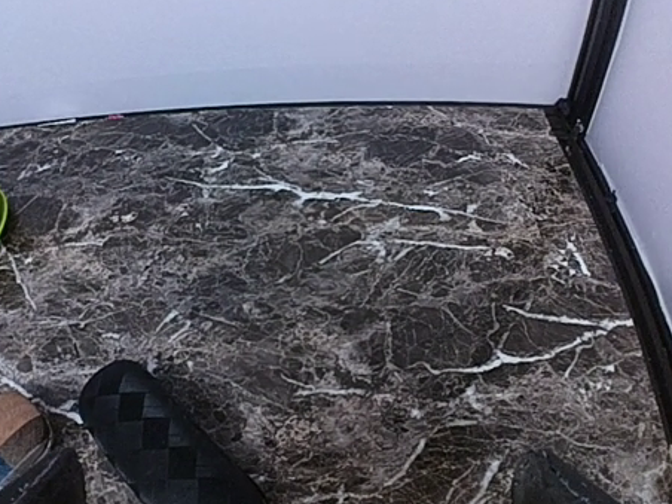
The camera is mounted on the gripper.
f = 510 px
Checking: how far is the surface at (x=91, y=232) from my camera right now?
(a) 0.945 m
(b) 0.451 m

(b) 0.451 m

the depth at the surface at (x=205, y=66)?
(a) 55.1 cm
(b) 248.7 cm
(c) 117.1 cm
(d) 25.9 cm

(a) 55.1 cm

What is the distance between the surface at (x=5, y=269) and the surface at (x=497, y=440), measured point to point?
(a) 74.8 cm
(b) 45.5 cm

(b) 45.5 cm

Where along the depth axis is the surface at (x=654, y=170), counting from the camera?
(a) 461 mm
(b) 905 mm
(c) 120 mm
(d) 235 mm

(a) 461 mm

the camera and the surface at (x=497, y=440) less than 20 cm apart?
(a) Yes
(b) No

(b) No

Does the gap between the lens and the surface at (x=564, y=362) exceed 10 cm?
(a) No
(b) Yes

(b) Yes

